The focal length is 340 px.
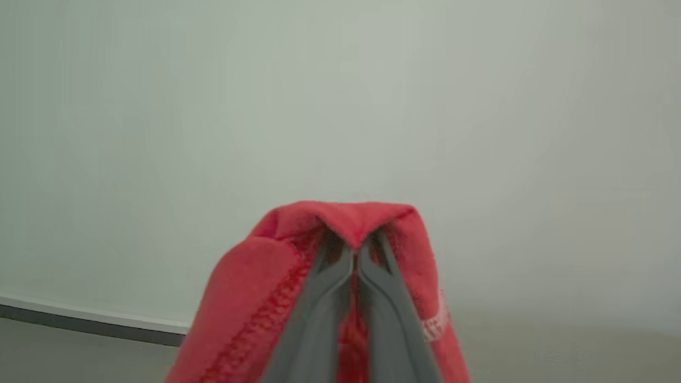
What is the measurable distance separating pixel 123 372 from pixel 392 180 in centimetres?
71.4

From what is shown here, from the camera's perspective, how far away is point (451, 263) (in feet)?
2.319

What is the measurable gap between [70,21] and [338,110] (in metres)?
0.522

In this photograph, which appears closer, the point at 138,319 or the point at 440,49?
the point at 440,49

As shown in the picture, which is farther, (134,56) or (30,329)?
(30,329)

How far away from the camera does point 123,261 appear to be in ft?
2.415

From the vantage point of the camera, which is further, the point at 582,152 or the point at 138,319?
the point at 138,319

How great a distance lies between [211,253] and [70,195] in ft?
1.026

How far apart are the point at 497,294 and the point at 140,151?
81.7 cm

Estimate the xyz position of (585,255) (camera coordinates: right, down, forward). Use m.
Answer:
(0.537, 0.141, 0.684)

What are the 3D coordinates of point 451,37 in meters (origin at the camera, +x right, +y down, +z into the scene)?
(0.201, -0.279, 0.595)

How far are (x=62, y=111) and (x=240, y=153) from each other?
0.358m

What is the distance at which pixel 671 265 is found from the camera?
0.678 meters

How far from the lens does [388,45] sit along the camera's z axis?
606 millimetres

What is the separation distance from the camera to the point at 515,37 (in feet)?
1.922

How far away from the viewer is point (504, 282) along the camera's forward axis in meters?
0.712

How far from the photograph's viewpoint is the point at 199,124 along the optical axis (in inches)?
25.91

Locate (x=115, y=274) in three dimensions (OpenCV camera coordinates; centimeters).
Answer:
(-50.2, 18.4, 74.4)

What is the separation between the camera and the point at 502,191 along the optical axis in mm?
659

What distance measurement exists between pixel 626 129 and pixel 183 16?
866 mm

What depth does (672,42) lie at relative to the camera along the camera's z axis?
0.559 meters
